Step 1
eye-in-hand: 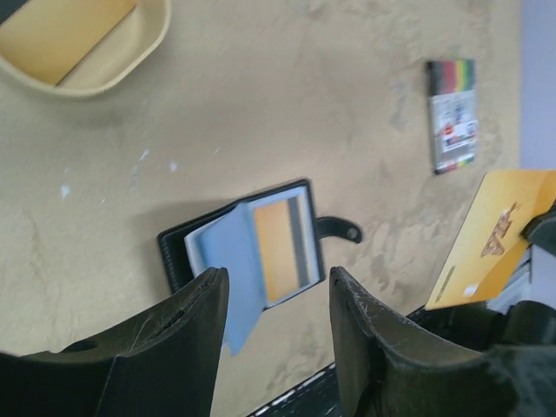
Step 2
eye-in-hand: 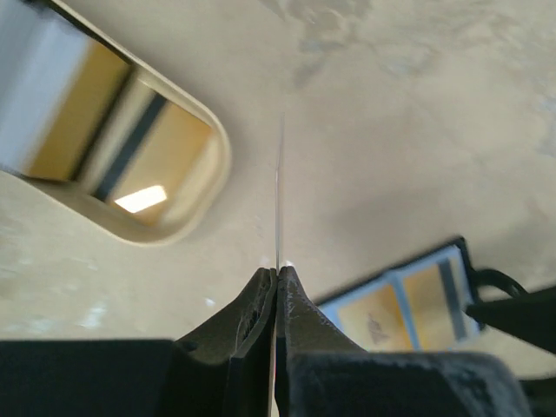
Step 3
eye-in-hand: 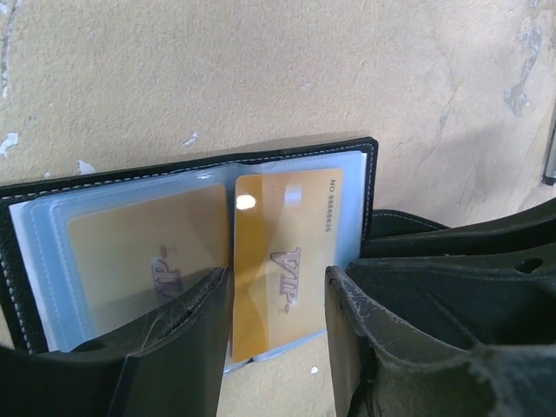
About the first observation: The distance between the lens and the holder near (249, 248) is 12.1 in.
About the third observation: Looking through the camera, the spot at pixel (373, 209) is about 8.0 in away.
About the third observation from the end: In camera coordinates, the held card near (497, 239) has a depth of 7.2 in.
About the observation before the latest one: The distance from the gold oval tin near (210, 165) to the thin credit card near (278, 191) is 2.2 in.
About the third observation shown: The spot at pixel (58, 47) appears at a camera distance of 4.4 in.
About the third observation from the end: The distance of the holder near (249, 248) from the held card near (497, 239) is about 7.2 in.
